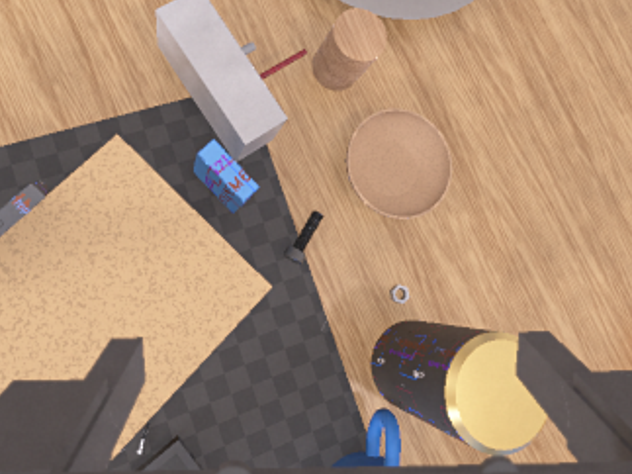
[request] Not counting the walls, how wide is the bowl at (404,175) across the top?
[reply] 8 cm.
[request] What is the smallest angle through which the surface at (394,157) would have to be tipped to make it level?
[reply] 0 degrees.
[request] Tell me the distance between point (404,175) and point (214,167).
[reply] 17 cm.
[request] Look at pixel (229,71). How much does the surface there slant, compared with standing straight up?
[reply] 90 degrees.
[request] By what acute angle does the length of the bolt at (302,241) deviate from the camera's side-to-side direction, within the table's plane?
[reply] 60 degrees.
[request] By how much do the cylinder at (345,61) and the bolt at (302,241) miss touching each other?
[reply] 10 cm.
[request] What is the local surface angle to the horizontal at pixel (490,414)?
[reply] 0 degrees.
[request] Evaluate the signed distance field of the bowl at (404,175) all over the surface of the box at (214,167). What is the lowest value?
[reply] 7 cm.
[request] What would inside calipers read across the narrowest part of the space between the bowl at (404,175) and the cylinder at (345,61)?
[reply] 3 cm.
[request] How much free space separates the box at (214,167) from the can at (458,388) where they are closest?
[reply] 14 cm.
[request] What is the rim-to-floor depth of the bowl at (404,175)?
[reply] 2 cm.
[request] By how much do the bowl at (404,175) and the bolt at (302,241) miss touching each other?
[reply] 3 cm.
